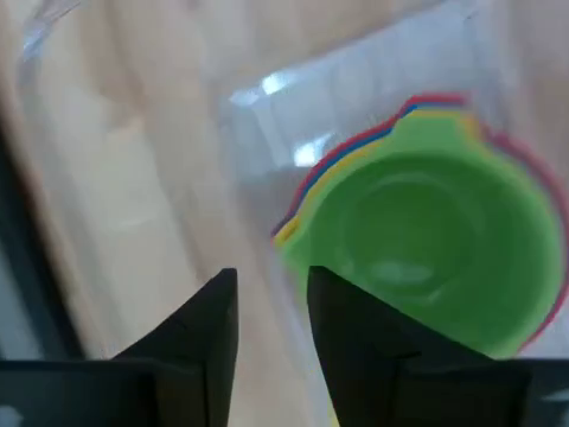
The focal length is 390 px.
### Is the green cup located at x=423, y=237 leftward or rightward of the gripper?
I'd say right.

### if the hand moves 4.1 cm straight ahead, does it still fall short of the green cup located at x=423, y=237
no

